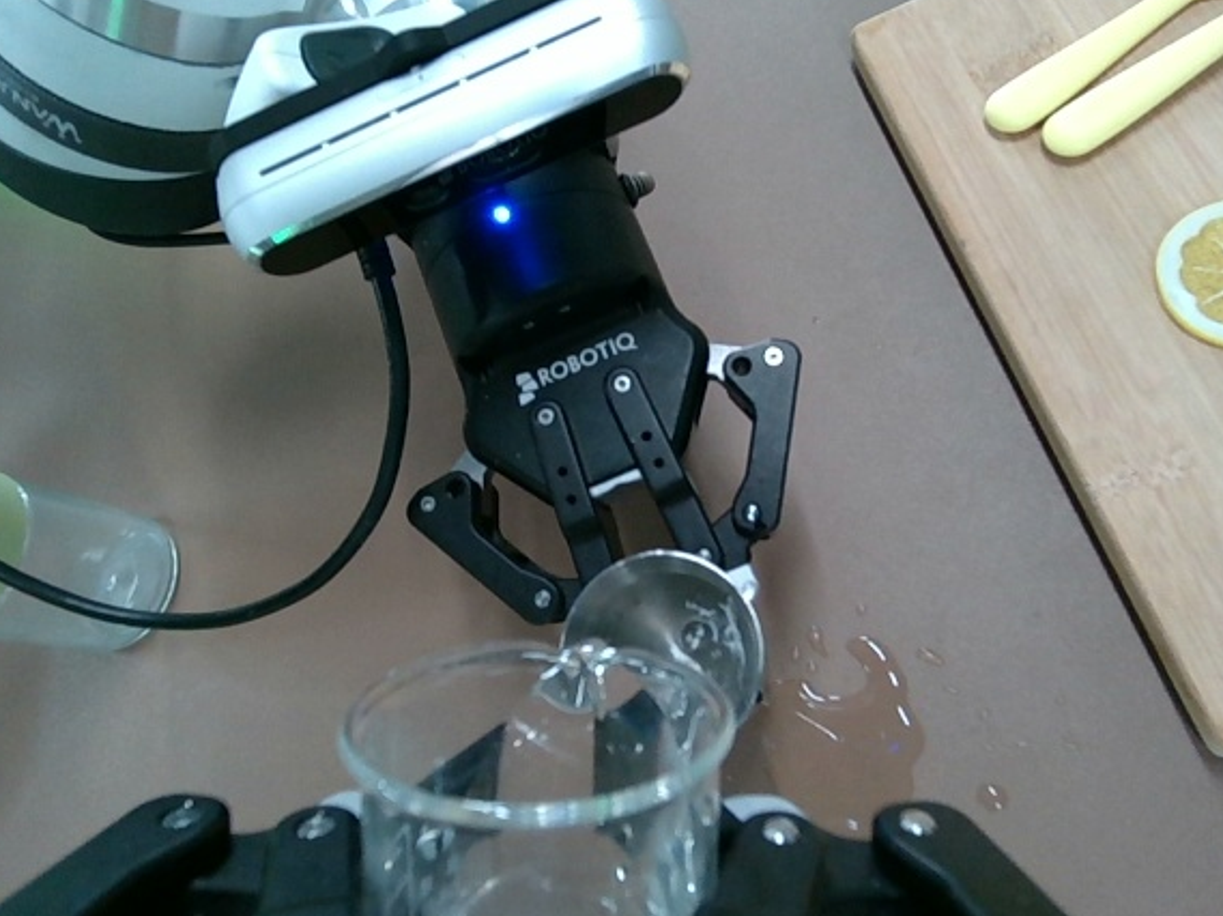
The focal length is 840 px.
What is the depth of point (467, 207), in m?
0.22
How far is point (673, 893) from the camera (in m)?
0.10
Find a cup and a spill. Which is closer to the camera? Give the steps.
Cup: at (540, 781), depth ≈ 15.0 cm
Spill: at (841, 734), depth ≈ 30.9 cm
Depths: 15.0 < 30.9
Answer: cup
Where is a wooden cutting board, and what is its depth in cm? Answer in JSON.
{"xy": [1178, 437], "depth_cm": 28.6}
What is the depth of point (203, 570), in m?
0.43
